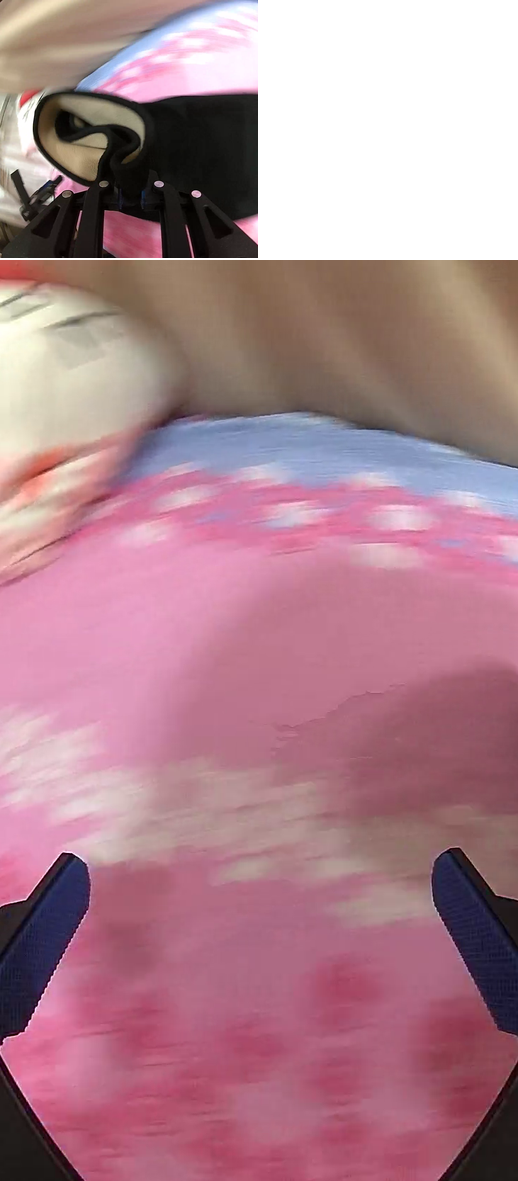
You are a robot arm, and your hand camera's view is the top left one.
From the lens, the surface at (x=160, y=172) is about 7 inches away.
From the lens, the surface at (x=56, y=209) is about 2 inches away.
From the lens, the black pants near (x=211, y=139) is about 5 inches away.
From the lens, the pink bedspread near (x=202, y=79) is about 6 inches away.
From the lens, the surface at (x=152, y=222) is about 6 inches away.
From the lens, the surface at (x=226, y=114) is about 5 inches away.
